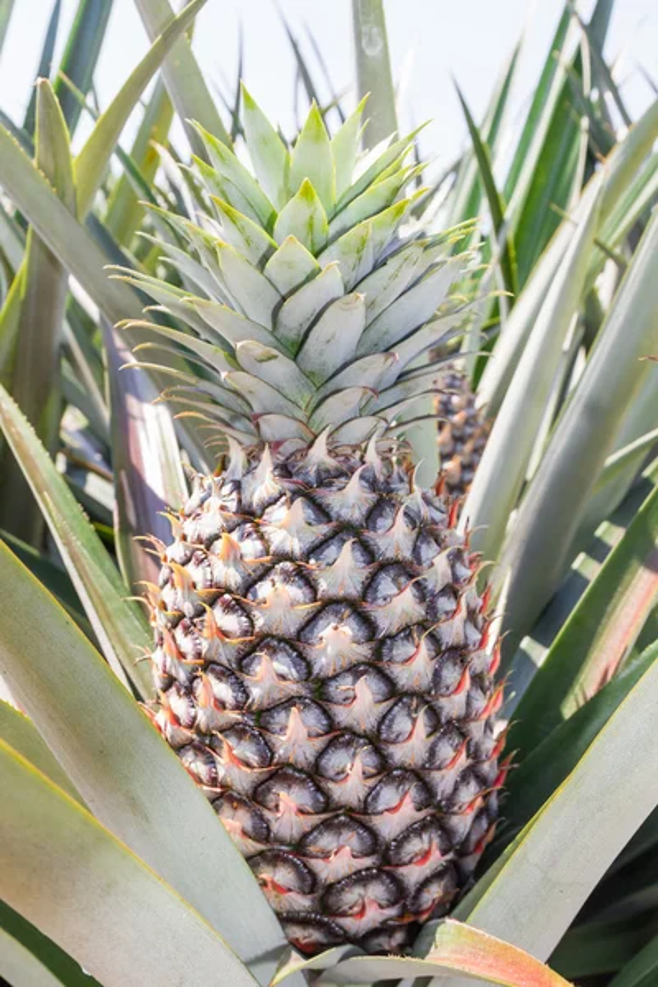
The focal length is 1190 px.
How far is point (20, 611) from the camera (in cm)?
34.2
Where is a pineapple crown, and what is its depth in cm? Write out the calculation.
Pixel: (303, 290)
Edges: (303, 444), (313, 106)
Size in the image = √((313 - 303)² + (444 - 106)²) = 338 px
True size ≈ 12.7 cm
Distance from the camera = focal length × true size / size in the image = 1190 × 12.7 / 338 = 44.7 cm
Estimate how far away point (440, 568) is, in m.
0.434
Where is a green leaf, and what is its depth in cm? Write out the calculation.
Pixel: (530, 392)
Edges: (477, 550), (596, 185)
Size in the image = √((596 - 477)² + (550 - 185)²) = 384 px
True size ≈ 17.8 cm
Distance from the camera = focal length × true size / size in the image = 1190 × 17.8 / 384 = 55.2 cm
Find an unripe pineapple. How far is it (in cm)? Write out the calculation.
Pixel: (321, 550)
Edges: (249, 102), (361, 945)
Size in the image = √((361 - 249)² + (945 - 102)²) = 850 px
True size ≈ 30.9 cm
Distance from the camera = focal length × true size / size in the image = 1190 × 30.9 / 850 = 43.3 cm
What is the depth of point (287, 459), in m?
0.449
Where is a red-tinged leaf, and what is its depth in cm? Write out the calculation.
Pixel: (454, 961)
Edges: (331, 971), (563, 977)
Size in the image = √((563 - 331)² + (977 - 971)²) = 232 px
True size ≈ 6.9 cm
Distance from the camera = focal length × true size / size in the image = 1190 × 6.9 / 232 = 35.4 cm
